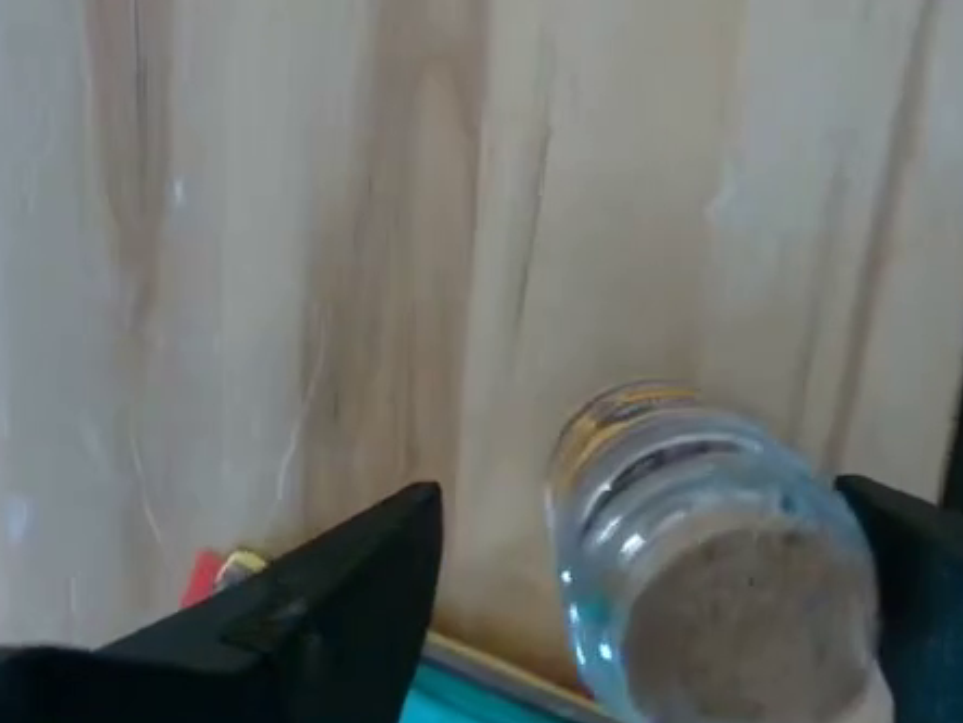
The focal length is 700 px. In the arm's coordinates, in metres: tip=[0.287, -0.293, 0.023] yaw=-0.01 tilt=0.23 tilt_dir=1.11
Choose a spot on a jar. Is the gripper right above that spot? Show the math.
Jar: pixel (723, 574)
Going straight down, the gripper lands at: (629, 506)
Offset right in the image ≈ 0.005 m
Offset up in the image ≈ 0.001 m
Image right, in the arm's axes = (cos(yaw), sin(yaw)) = (cos(-0.01), sin(-0.01)) = (1.000, -0.010)
Image up, in the arm's axes = (-sin(yaw), cos(yaw)) = (0.010, 1.000)
Move = offset right * image right + offset up * image up = 0.005 * (1.000, -0.010) + 0.001 * (0.010, 1.000) = (0.005, 0.001) m
New position = tip + move = (0.287, -0.293) + (0.005, 0.001) = (0.292, -0.292) m
Distance to move = sqrt(0.005^2 + 0.001^2) = 0.005 m
Lined up (within 0.02 m)? 0.005 < 0.02, so yes
